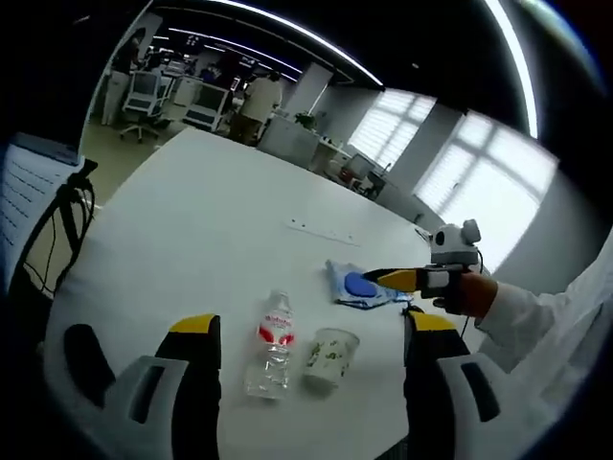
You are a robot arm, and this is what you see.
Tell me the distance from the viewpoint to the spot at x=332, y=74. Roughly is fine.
Depth: 479 cm.
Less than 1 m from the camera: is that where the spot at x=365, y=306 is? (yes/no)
Yes
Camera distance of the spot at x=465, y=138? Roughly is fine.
About 213 cm.
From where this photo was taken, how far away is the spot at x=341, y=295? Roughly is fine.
42 cm or so.
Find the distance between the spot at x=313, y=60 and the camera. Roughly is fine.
Approximately 437 cm.
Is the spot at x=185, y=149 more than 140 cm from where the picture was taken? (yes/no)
No
